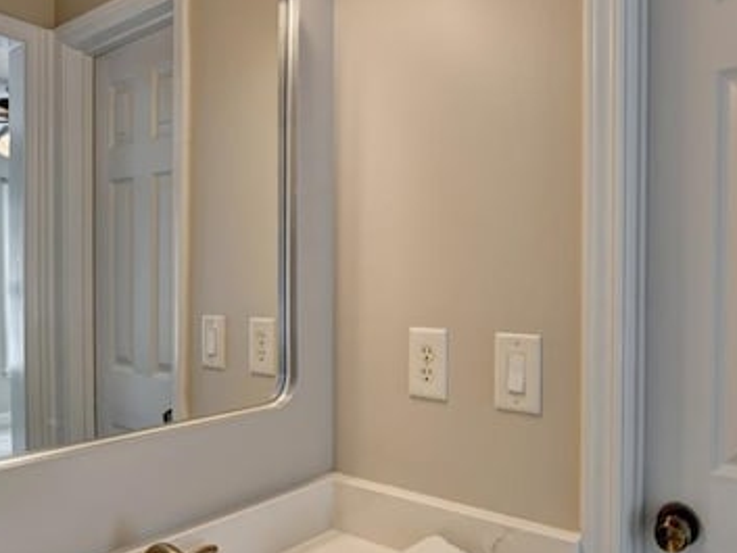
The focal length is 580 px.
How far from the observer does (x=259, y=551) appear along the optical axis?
1002mm

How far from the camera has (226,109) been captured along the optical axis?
106cm

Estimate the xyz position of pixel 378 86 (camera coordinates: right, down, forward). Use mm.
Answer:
(29, -351, 1106)

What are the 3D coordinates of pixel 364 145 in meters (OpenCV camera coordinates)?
(0.00, -0.25, 1.13)

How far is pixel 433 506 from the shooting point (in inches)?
38.6

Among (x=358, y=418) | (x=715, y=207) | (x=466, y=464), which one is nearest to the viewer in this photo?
(x=715, y=207)

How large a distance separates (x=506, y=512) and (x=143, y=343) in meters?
0.62

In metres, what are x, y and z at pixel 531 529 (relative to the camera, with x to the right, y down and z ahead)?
(0.26, 0.40, 0.86)

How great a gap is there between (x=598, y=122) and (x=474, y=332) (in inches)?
15.1

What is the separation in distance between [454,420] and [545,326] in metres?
0.24

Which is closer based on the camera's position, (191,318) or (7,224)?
(7,224)

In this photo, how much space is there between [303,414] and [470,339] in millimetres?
363

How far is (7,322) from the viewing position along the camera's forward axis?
0.81 metres

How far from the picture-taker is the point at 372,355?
111 centimetres

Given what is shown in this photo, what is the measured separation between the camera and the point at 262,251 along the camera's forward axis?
1092 mm

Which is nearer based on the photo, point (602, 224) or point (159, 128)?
point (602, 224)

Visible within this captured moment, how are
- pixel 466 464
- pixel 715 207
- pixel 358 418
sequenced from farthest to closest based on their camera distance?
pixel 358 418 > pixel 466 464 > pixel 715 207

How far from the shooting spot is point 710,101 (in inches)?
30.7

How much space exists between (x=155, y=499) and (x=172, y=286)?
321 millimetres

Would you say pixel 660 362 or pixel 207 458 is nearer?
pixel 660 362

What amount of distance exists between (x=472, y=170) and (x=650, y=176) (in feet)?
0.94

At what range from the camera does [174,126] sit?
1.00 metres

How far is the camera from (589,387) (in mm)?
802
